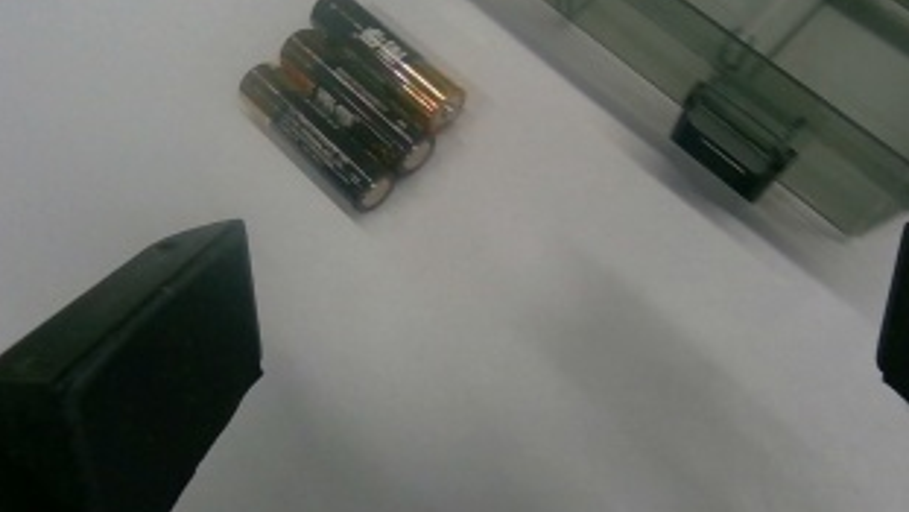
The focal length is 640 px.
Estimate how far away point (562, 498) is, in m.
0.146
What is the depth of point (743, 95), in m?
0.134
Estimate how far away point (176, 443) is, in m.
0.070
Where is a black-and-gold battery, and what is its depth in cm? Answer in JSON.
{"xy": [360, 109], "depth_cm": 16.4}
